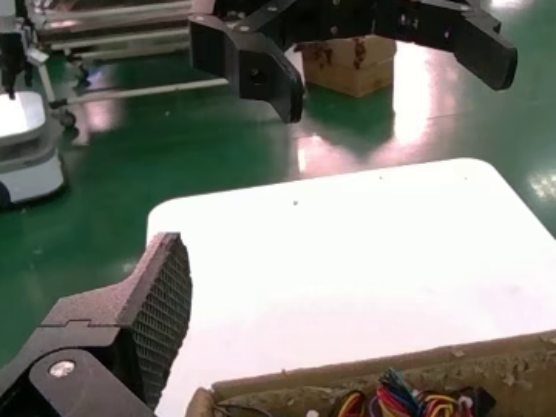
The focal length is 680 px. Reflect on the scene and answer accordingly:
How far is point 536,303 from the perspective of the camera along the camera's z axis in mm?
753

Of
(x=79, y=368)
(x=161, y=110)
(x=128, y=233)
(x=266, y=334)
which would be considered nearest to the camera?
(x=79, y=368)

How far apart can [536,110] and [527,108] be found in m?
0.038

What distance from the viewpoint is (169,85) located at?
3.026 meters

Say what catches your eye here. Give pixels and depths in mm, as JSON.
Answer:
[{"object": "white table", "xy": [380, 257], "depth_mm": 855}]

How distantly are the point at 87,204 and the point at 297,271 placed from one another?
1478mm

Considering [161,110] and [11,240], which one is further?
[161,110]

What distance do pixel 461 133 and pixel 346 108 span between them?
495 millimetres

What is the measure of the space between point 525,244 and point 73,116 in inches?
86.33

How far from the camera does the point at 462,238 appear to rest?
2.861ft

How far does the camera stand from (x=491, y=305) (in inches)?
29.85

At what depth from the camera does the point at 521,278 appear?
31.17 inches

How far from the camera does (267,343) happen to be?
0.747 m

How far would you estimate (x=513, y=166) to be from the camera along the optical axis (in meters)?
2.133

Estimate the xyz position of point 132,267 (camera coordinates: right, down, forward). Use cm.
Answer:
(-39.0, 16.3, 189.0)

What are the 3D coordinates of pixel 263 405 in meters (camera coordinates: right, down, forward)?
(-0.007, 0.111, 0.382)

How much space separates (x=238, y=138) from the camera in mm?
2510

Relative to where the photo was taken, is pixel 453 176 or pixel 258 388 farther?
pixel 453 176
